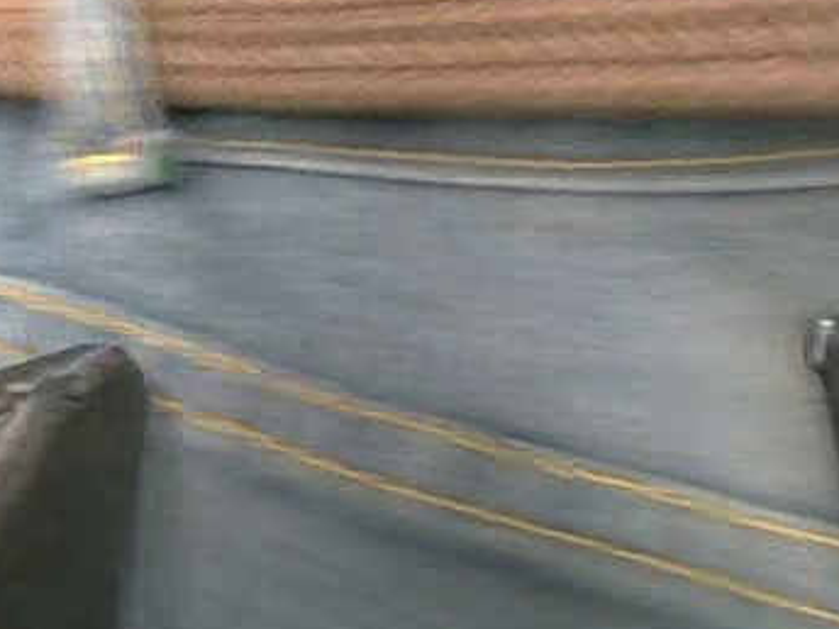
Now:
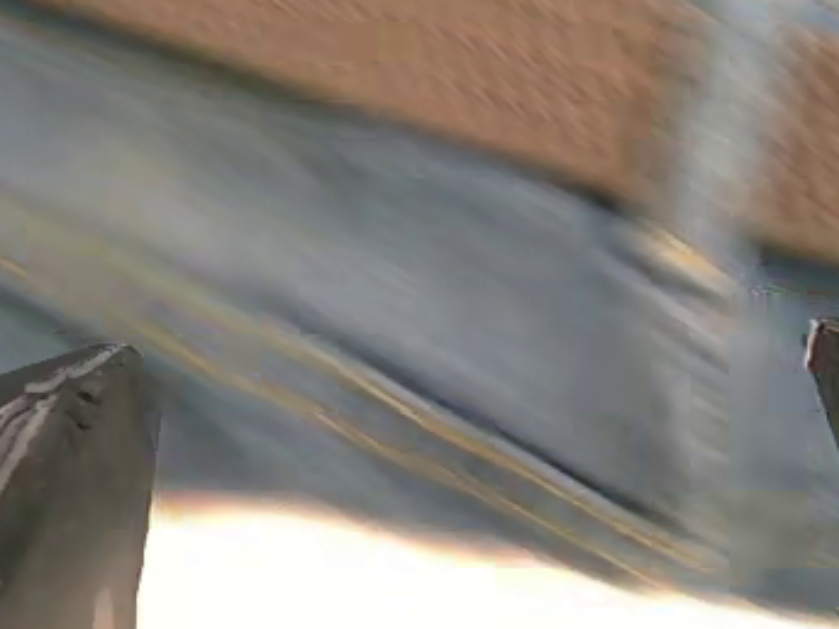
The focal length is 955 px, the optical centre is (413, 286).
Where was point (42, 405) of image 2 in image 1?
on the gripper
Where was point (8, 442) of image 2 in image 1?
on the gripper
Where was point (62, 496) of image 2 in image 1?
on the gripper
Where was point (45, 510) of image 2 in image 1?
on the gripper
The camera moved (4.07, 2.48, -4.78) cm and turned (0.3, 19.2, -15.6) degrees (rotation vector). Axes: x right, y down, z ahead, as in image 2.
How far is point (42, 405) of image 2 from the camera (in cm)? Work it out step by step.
Same point in image 1: it moves with the camera, so can't triangulate
Estimated depth ≈ 7.1 cm
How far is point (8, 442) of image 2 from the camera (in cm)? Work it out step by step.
Same point in image 1: it moves with the camera, so can't triangulate
Estimated depth ≈ 6.7 cm
